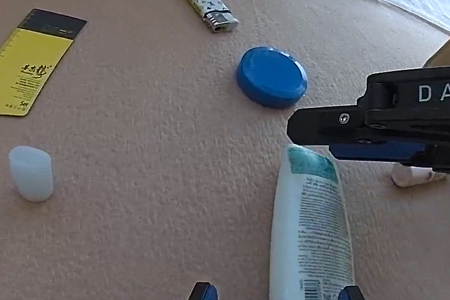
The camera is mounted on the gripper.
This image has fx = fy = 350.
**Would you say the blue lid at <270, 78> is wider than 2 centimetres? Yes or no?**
yes

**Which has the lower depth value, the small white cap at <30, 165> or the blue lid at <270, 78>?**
the small white cap

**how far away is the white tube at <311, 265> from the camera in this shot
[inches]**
6.4 inches

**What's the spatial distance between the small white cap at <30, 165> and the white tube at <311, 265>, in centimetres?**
13.7 centimetres

